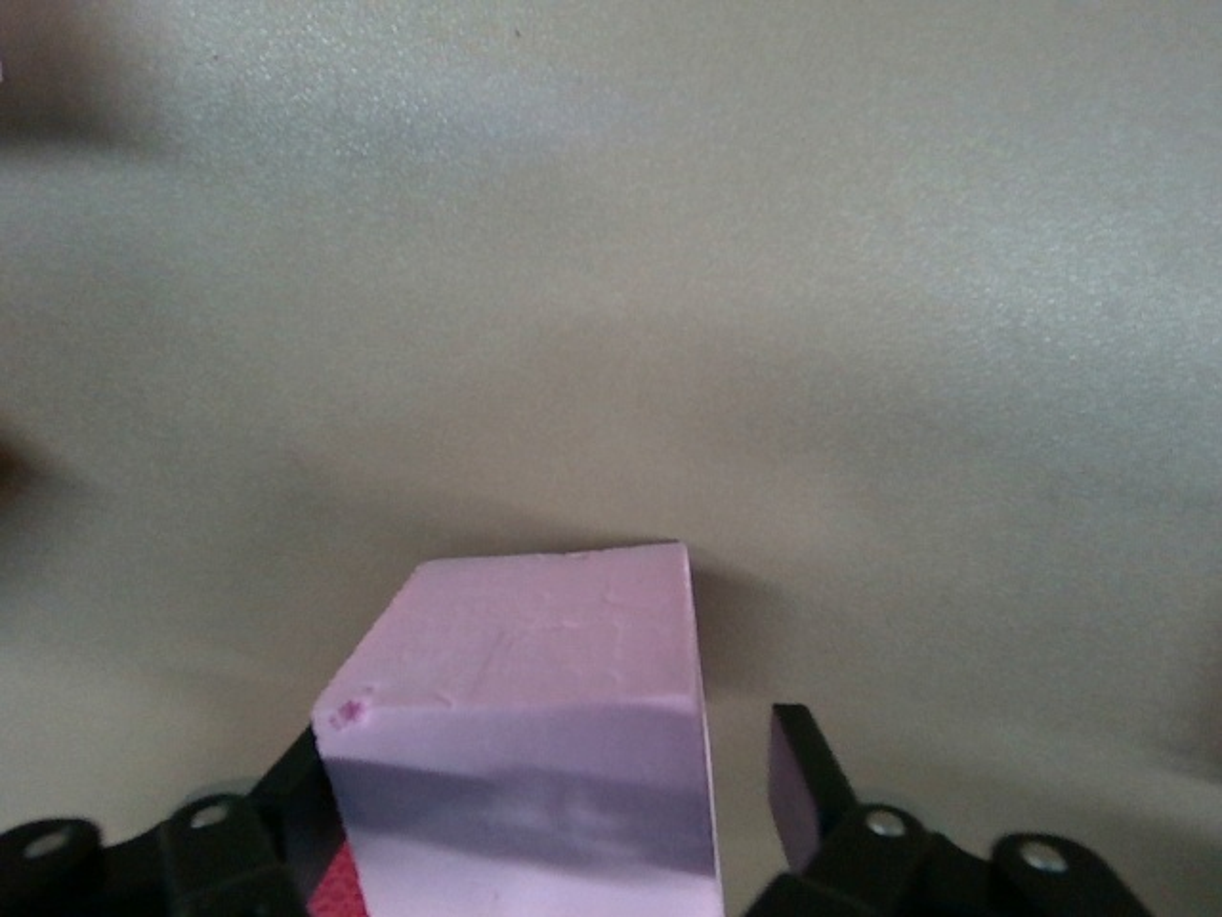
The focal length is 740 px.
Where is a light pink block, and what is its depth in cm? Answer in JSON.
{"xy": [510, 734], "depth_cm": 11.8}
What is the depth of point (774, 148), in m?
0.14
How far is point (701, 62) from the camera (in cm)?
14.1
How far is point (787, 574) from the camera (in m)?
0.17
